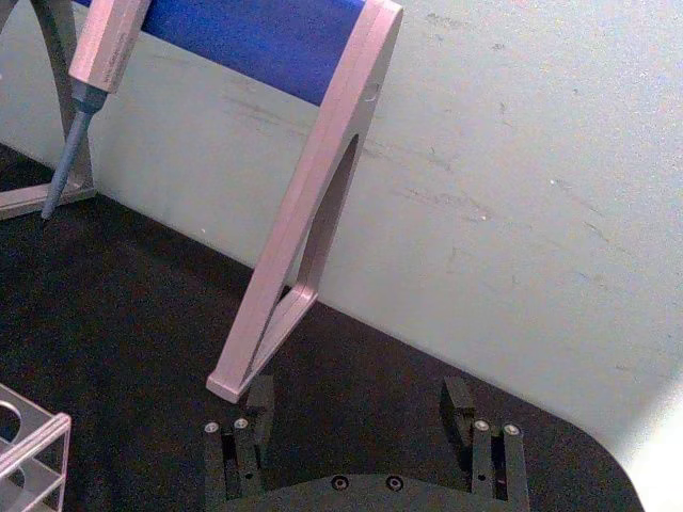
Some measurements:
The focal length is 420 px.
(1) Find the depth of the spot at pixel (355, 345). Answer in centimetres.
Solution: 40.8
(2) What's the distance from my viewpoint to the spot at pixel (655, 108)? Answer in centimetres.
Solution: 32.3
(3) How far is the spot at pixel (106, 374) from me, looking through this camera? Answer in centimetres.
Solution: 28.1
(4) How far away from the viewer does the spot at pixel (18, 244) sit? Answer in centimetres.
Solution: 36.0
(5) what's the real distance the spot at pixel (18, 244) to the spot at pixel (19, 392)
Answer in centimetres.
Solution: 16.5
(6) Where along the depth axis is the spot at pixel (19, 392), counting from the camera? Answer in centimetres.
Solution: 25.1
